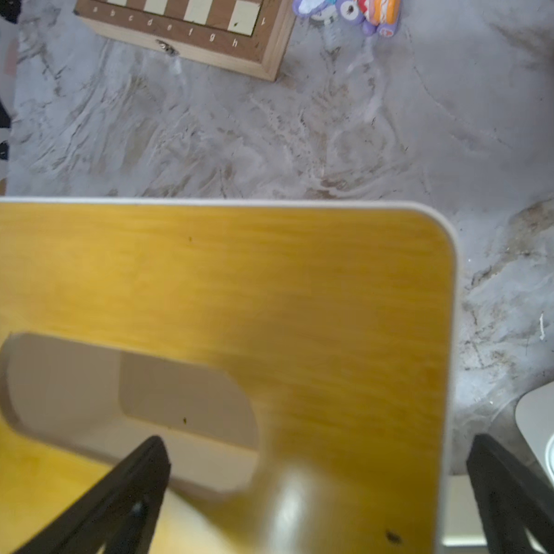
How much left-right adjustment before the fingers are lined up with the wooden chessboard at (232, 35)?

0.080 metres to the left

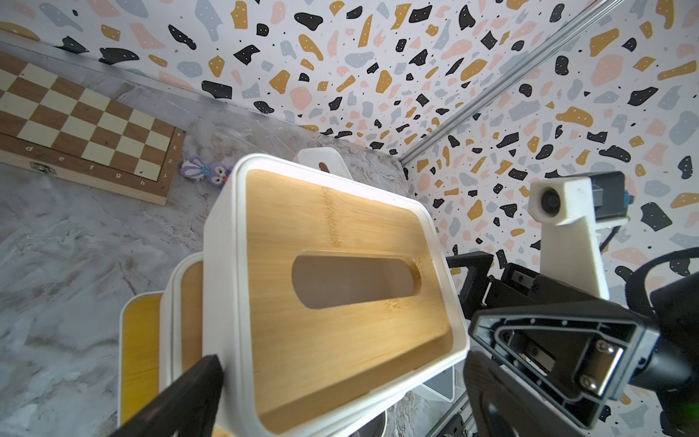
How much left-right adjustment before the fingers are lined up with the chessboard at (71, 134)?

0.338 metres to the left

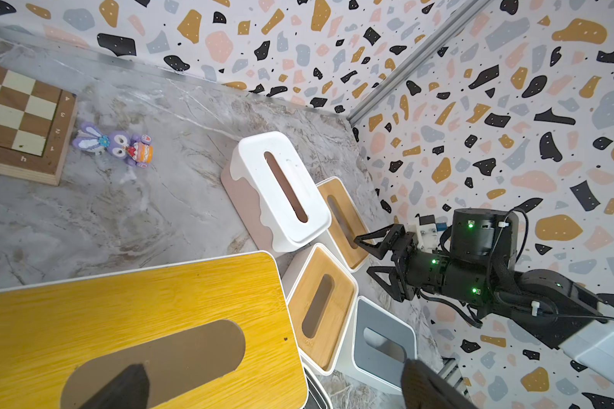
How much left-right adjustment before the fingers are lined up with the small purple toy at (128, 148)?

0.209 metres to the left

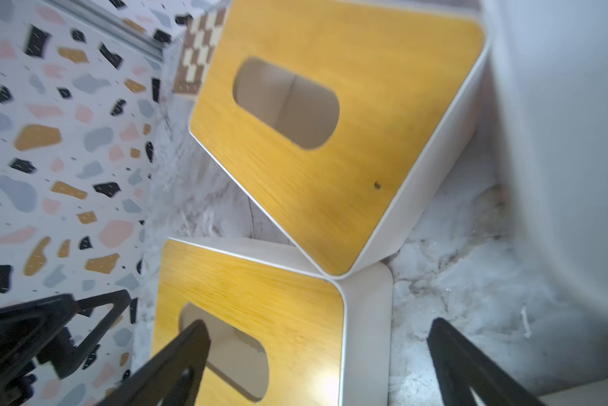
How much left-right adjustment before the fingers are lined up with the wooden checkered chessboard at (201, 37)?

0.191 metres to the left

